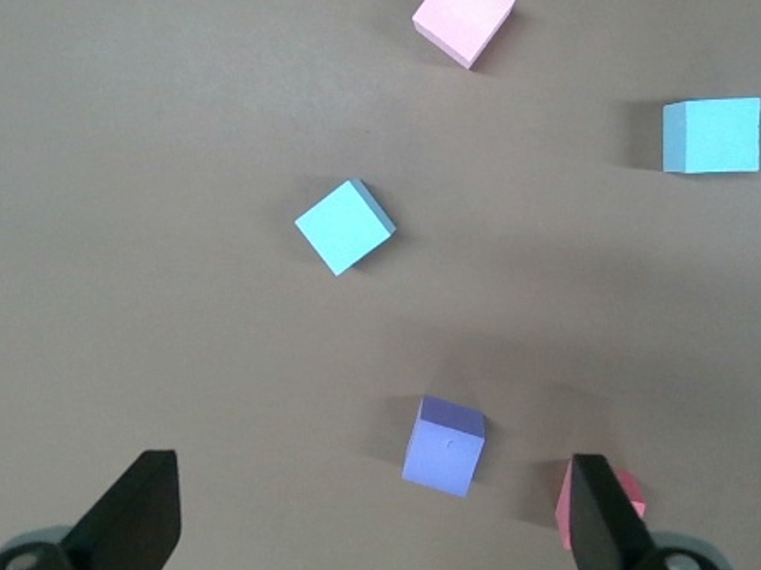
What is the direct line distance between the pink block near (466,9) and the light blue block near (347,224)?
204mm.

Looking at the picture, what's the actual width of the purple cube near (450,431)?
63mm.

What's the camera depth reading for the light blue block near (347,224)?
572mm.

